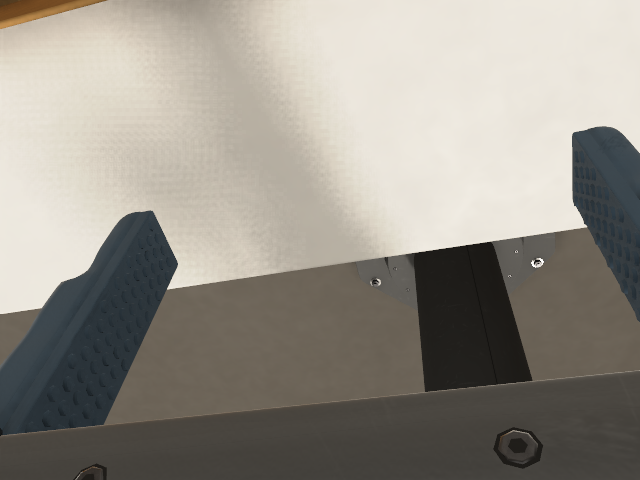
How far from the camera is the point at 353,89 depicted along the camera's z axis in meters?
0.41

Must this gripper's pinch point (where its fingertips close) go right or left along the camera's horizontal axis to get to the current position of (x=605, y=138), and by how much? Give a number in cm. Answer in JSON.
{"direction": "right", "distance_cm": 5.6}

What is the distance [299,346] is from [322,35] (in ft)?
4.18

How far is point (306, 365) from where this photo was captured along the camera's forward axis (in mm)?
1625

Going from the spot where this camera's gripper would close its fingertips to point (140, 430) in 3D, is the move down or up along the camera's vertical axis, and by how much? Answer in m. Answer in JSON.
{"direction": "down", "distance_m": 0.034}

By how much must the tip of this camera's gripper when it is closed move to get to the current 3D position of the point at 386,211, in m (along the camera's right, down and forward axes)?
(0.045, -0.014, 0.309)

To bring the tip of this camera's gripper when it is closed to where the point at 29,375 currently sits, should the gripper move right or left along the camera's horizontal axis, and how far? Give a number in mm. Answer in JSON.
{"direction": "left", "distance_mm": 65}

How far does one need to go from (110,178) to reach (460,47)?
0.951ft

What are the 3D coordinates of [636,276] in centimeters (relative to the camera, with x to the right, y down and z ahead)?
(6.0, 0.7, 10.7)

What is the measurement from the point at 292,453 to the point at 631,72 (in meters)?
0.41

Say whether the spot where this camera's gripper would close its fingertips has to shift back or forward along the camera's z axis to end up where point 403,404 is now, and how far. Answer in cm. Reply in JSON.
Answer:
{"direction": "back", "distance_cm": 8.7}

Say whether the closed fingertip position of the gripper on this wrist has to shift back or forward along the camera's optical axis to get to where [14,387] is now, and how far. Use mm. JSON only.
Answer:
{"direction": "back", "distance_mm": 46}

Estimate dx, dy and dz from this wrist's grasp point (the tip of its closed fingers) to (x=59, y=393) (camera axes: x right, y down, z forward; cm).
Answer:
(-6.0, 3.9, -4.4)

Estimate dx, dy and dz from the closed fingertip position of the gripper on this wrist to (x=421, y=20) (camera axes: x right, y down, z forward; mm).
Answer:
(58, -135, 222)

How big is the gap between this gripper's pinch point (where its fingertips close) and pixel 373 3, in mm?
263

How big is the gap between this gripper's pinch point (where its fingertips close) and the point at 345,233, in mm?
325

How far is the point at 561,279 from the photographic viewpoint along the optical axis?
4.518 ft

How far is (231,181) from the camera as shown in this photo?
45.9 centimetres

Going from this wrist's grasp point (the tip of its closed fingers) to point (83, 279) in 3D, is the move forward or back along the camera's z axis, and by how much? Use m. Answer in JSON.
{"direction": "back", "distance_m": 0.019}

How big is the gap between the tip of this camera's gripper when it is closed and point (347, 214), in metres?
0.31
